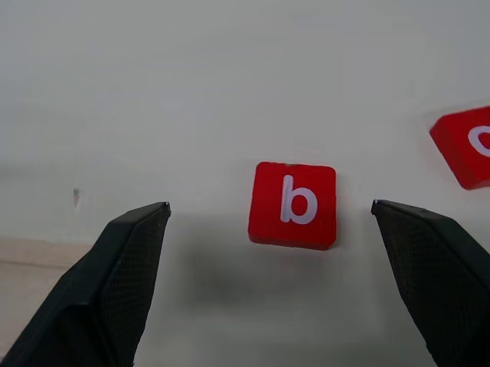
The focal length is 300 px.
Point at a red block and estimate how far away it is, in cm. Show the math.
Location: (293, 199)
Edges: (251, 201), (335, 209)
Span in the image = √((335 − 251)² + (209 − 201)²) = 84 px
Actual span ≈ 3.2 cm
Depth = focal length × actual span ÷ span in the image = 300 × 3.2 ÷ 84 = 11.4 cm
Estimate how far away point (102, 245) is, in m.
0.068
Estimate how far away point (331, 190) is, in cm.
11.8
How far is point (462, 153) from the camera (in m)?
0.125
